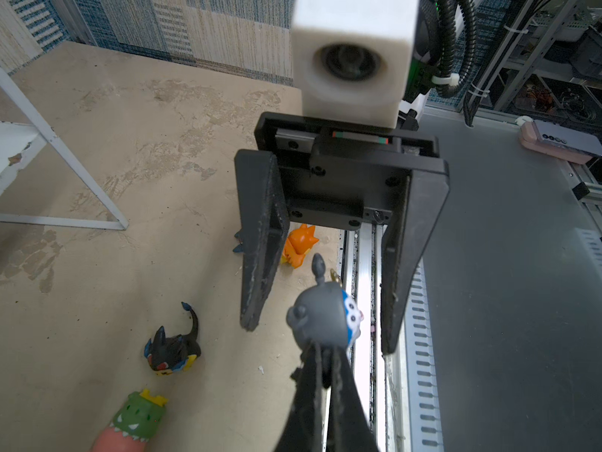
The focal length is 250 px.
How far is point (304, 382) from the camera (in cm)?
7.5
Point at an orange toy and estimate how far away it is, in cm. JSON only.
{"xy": [300, 245], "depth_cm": 36.7}
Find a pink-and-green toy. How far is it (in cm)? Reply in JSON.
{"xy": [134, 420], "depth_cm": 23.8}
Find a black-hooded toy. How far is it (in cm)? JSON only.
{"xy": [172, 350], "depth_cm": 25.7}
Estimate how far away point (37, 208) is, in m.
0.377
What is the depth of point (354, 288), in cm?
38.8
